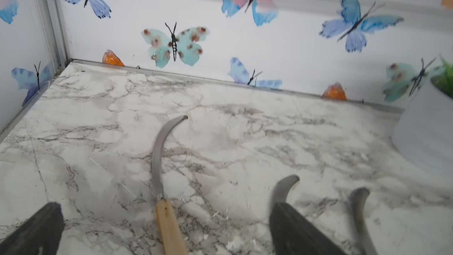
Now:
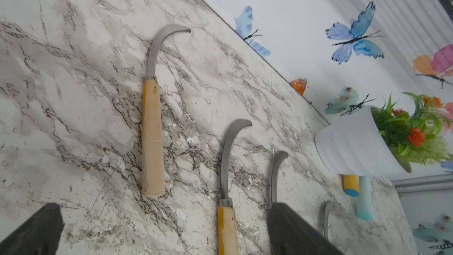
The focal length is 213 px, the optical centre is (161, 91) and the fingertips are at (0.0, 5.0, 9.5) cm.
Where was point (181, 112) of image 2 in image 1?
[208, 214]
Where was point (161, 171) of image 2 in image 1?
out of view
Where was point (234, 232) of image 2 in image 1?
out of view
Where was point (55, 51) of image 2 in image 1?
[64, 225]
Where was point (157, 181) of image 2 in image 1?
out of view
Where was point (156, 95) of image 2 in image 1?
[169, 217]
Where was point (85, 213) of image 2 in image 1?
out of view
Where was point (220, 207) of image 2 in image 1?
out of view
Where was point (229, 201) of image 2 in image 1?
out of view
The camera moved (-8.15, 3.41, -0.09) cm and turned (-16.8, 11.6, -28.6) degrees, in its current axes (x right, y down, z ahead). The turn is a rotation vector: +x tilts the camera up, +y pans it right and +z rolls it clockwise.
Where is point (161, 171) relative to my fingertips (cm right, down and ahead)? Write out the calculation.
In image 1: out of view, so can't triangulate
Depth by eye ≈ 22.1 cm
Right of the camera ≈ 0.0 cm
Down from the camera ≈ 7.8 cm
Offset = (right, down, depth) - fingertips = (0.0, 7.8, 22.1) - (0.0, 5.0, 9.5) = (0.0, 2.8, 12.6) cm
Between the fingers? no
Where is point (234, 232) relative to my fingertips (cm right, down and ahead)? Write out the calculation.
In image 1: out of view, so can't triangulate
Depth by eye ≈ 24.0 cm
Right of the camera ≈ 8.1 cm
Down from the camera ≈ 14.9 cm
Offset = (right, down, depth) - fingertips = (8.1, 14.9, 24.0) - (0.0, 5.0, 9.5) = (8.1, 9.9, 14.5) cm
Between the fingers? no
